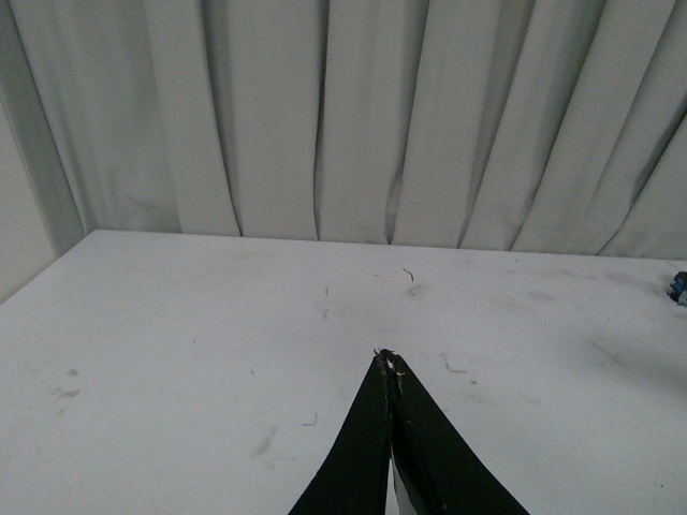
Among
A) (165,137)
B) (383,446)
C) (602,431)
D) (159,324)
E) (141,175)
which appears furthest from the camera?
(141,175)

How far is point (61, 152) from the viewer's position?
611 mm

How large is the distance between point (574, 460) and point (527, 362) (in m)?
0.12

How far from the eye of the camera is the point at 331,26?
50.6 cm

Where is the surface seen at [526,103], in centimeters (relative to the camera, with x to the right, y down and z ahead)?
(23.4, -20.5, 54.5)

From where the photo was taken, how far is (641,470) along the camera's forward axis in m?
0.37

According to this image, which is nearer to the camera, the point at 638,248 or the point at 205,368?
the point at 205,368

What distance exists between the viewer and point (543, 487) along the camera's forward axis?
352 mm

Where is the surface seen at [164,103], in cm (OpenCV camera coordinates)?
(-23.6, -21.1, 56.0)

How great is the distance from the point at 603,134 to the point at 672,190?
15.9 centimetres

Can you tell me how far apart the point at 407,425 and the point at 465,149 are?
0.56 m

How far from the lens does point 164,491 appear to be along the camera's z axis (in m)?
0.33

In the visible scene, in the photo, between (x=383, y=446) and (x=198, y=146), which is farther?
(x=198, y=146)

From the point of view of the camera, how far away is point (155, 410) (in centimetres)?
40.0

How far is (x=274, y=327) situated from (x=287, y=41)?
13.73 inches

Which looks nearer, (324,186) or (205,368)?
(205,368)

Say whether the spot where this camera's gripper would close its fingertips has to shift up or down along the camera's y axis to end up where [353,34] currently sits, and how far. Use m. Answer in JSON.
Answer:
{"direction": "up", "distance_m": 0.296}

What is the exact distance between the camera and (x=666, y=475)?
1.200 ft

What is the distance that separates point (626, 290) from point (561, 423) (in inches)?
12.09

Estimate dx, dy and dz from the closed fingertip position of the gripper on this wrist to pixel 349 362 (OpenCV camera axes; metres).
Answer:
(-0.003, 0.086, 0.366)

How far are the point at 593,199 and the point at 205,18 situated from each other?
0.58 meters

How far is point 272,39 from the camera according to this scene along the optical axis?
51.9cm

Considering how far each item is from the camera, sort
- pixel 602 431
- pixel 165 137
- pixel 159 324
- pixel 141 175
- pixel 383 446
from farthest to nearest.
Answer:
1. pixel 141 175
2. pixel 165 137
3. pixel 159 324
4. pixel 602 431
5. pixel 383 446

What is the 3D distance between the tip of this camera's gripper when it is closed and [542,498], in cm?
33.2

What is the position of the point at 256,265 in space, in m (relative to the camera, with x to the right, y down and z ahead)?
(-0.128, 0.003, 0.625)

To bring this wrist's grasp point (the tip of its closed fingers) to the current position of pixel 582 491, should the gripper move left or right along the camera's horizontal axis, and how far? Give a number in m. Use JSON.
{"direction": "right", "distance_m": 0.188}

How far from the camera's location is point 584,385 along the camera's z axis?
0.45 m
